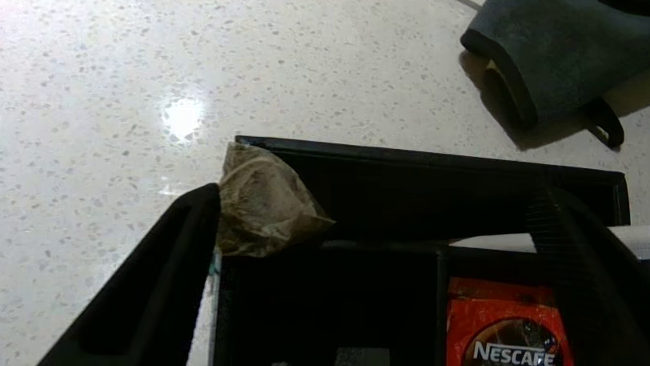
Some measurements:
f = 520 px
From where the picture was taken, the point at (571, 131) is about 344 millimeters away.
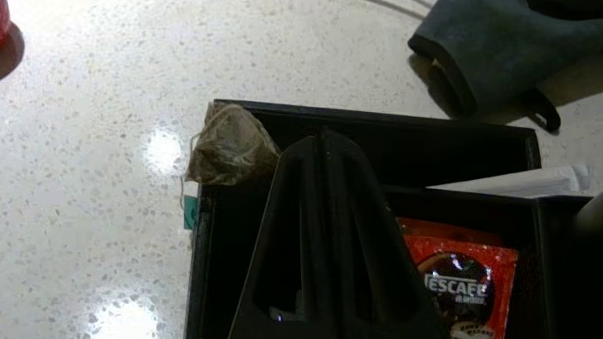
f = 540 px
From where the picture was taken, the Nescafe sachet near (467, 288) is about 261 millimeters away.
